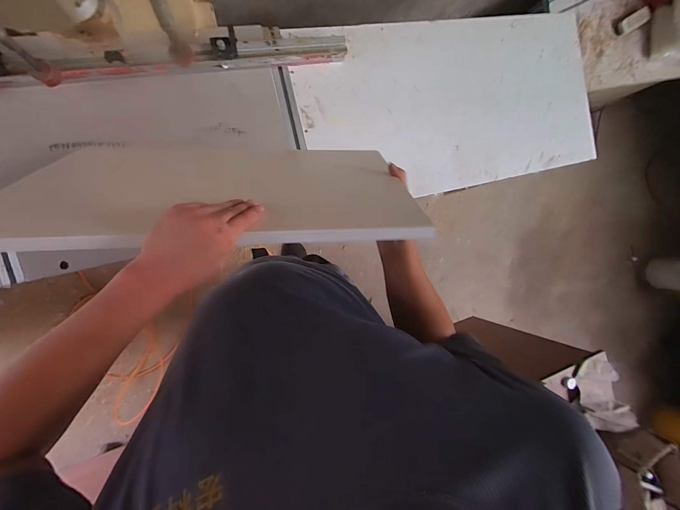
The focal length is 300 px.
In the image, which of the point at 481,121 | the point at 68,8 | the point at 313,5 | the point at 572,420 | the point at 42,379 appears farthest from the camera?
the point at 313,5

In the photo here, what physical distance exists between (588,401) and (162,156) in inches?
64.95

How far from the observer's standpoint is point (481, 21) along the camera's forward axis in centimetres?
101.6

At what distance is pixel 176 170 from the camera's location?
0.71 metres

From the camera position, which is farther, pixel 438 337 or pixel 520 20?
pixel 520 20

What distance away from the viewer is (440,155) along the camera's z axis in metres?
0.94

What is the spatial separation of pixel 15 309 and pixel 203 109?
1.48m

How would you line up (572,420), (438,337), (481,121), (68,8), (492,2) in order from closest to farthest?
1. (572,420)
2. (68,8)
3. (438,337)
4. (481,121)
5. (492,2)

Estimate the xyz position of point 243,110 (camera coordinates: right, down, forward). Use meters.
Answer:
(-0.253, -0.381, 0.786)

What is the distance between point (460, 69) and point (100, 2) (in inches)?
37.97

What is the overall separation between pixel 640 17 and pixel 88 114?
2852mm

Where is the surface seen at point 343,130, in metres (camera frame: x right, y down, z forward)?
(0.010, -0.365, 0.876)

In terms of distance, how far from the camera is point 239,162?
0.77 meters

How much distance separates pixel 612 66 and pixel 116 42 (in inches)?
109.86

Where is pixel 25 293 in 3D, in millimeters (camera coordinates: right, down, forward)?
(-1452, 178, 1381)

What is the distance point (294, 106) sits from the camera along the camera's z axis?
78.0 cm

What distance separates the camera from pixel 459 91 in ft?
3.21

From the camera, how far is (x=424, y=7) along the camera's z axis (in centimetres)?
140.4

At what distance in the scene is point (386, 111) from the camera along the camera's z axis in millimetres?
880

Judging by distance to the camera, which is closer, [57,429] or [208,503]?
[208,503]

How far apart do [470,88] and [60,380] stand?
3.980 ft

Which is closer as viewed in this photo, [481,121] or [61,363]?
[61,363]

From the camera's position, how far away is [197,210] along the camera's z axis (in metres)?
0.35
